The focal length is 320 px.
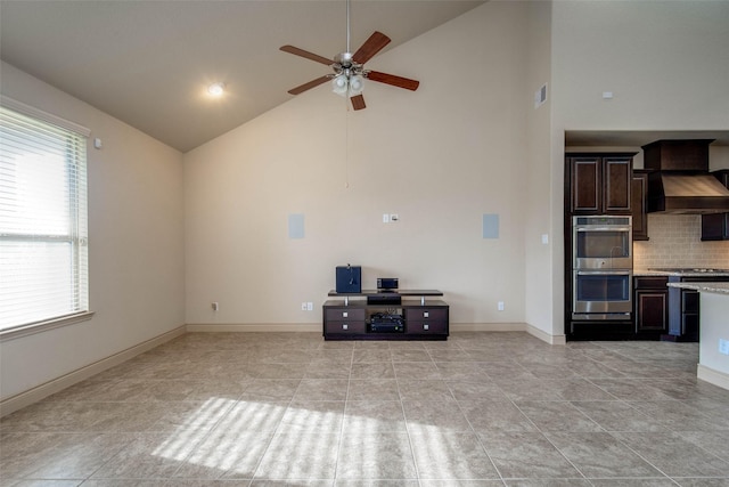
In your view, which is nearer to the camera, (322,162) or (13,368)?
(13,368)

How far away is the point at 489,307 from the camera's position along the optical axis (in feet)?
15.9

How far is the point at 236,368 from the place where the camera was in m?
3.42

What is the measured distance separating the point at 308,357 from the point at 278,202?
2.33m

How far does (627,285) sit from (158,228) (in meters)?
6.25

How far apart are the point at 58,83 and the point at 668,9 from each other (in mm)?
6727

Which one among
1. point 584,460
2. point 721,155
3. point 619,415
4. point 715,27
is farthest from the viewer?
point 721,155

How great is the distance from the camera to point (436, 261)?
486 cm

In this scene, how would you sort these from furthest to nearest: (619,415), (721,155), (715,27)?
(721,155) → (715,27) → (619,415)

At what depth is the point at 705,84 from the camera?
13.3 feet

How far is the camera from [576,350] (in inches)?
155

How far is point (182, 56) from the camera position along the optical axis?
323cm

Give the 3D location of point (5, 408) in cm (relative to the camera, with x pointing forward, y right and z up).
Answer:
(245, -273, -125)

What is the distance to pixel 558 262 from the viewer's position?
13.5 ft

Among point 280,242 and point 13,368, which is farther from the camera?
point 280,242

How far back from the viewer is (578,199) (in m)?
4.23

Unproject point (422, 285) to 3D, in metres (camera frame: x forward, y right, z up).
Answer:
(4.86, 0.86, -0.63)

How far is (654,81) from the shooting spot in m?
4.07

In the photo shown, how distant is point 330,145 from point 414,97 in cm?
144

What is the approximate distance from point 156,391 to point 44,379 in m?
0.90

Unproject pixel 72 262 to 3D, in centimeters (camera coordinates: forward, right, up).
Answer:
(310, -280, -19)

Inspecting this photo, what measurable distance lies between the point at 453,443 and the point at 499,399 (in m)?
0.81

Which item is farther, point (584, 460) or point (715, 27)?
point (715, 27)
